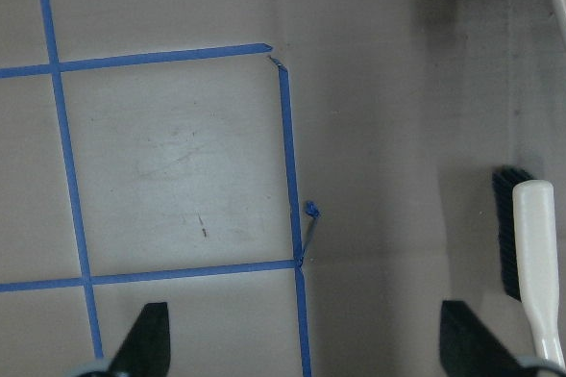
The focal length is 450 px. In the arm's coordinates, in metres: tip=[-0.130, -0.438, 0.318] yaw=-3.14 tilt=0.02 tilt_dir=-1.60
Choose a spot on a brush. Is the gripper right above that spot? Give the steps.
Brush: at (524, 197)
Where the gripper would land: (287, 175)
Gap right in the picture ≈ 0.228 m
Gap up in the picture ≈ -0.017 m
Picture right, in the arm's axes = (cos(yaw), sin(yaw)) = (cos(-3.14), sin(-3.14)) = (-1.000, -0.002)
Picture up, in the arm's axes = (-sin(yaw), cos(yaw)) = (0.002, -1.000)
Move = gap right × picture right + gap up × picture up = 0.228 × (-1.000, -0.002) + (-0.017) × (0.002, -1.000) = (-0.228, 0.017) m
Target = tip + move = (-0.130, -0.438) + (-0.228, 0.017) = (-0.358, -0.421) m
Length of the move = √((-0.228)² + 0.017²) = 0.229 m
Lined up (within 0.02 m)? 0.229 ≥ 0.02, so no
